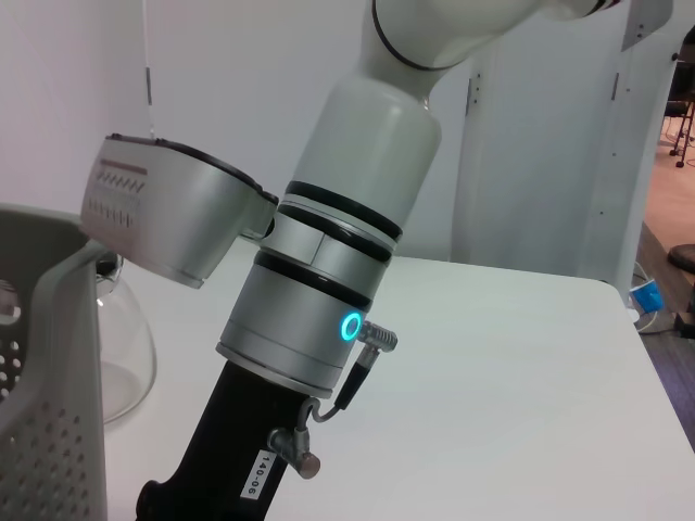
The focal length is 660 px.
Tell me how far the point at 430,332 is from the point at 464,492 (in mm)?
223

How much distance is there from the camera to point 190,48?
793 mm

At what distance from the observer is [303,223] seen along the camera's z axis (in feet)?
0.869

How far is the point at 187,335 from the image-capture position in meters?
0.611

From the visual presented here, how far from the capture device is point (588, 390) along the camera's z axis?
1.838ft

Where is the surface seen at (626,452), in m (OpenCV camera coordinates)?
(0.206, 0.136, 0.484)

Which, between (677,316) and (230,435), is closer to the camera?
(230,435)

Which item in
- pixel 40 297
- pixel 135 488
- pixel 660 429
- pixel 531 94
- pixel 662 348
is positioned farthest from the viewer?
pixel 662 348

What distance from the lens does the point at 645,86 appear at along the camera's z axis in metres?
1.605

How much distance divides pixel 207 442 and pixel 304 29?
1.993 ft

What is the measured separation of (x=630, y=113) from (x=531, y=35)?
0.996m

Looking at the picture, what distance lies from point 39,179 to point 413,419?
412 mm

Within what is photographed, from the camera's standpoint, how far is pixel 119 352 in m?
0.514

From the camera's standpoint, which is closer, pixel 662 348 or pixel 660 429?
pixel 660 429

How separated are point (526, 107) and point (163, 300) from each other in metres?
0.487

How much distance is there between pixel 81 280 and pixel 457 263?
0.669 metres

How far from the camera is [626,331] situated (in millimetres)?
665

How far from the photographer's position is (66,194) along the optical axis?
67.7cm

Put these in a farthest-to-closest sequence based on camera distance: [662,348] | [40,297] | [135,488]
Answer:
[662,348], [135,488], [40,297]

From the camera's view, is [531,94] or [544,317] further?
[531,94]

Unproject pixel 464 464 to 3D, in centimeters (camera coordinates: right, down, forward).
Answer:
(8.5, 13.8, 46.1)

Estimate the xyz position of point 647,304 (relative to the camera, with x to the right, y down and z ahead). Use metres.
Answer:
(0.846, 0.110, 1.844)

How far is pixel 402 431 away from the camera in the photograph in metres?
0.491
